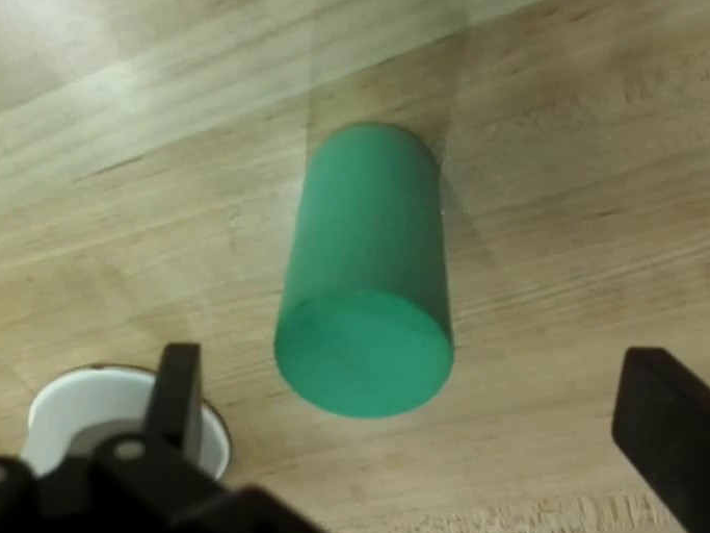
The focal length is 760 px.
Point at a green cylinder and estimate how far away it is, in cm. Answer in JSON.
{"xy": [365, 348], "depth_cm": 15.6}
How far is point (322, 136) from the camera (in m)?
0.222
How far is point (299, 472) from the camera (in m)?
0.310
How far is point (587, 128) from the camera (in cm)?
21.0
